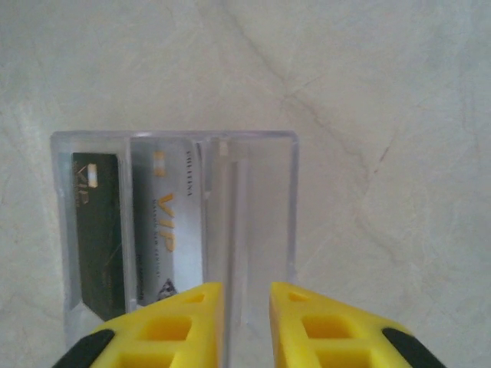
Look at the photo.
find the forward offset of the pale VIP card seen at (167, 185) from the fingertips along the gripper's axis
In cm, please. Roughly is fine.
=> 5 centimetres
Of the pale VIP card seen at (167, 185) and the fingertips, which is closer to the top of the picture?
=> The pale VIP card seen at (167, 185)
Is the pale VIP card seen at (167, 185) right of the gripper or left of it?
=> Left
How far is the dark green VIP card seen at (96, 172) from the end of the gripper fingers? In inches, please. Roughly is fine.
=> 4 inches
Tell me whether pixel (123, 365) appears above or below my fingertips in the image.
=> Below
